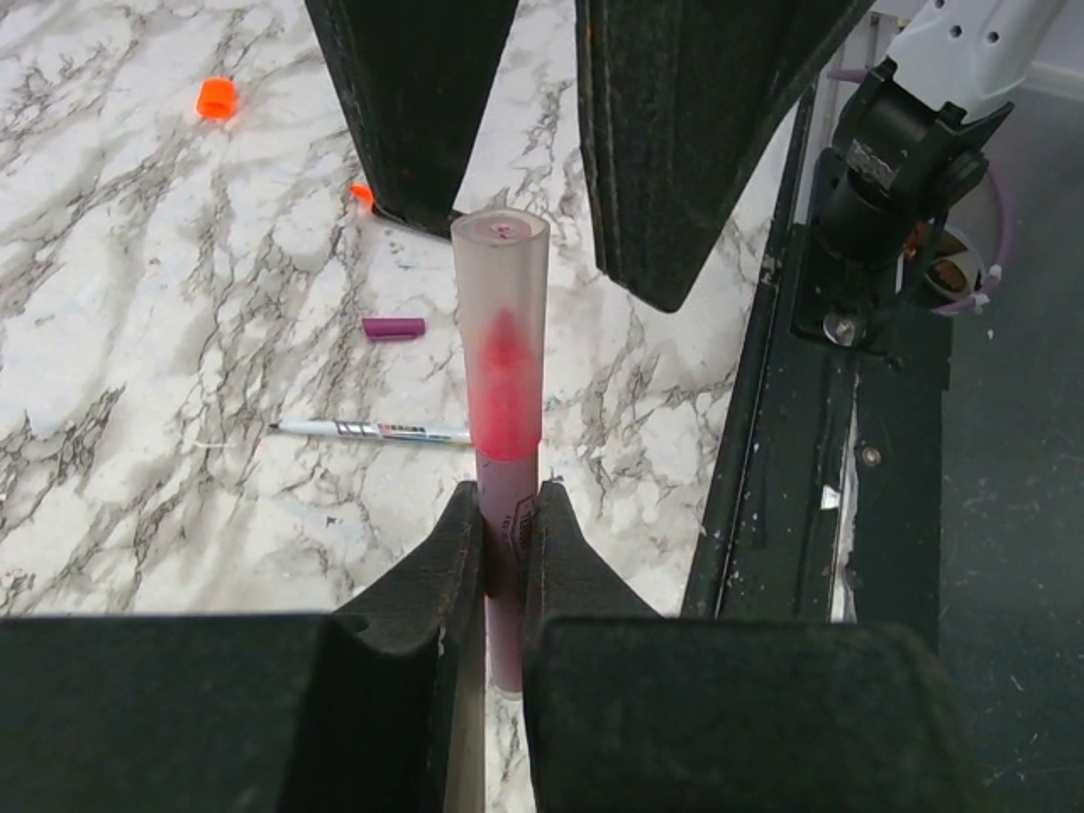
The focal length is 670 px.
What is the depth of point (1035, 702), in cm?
36.7
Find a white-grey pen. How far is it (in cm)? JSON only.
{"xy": [359, 431], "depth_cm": 41.4}
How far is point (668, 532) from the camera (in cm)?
40.3
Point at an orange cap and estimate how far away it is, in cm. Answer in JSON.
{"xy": [215, 102], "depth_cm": 53.9}
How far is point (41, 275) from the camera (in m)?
0.462
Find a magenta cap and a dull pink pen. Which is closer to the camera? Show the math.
Magenta cap: at (381, 329), depth ≈ 44.8 cm
Dull pink pen: at (498, 244), depth ≈ 9.0 cm
Depths: 9.0 < 44.8
Answer: dull pink pen
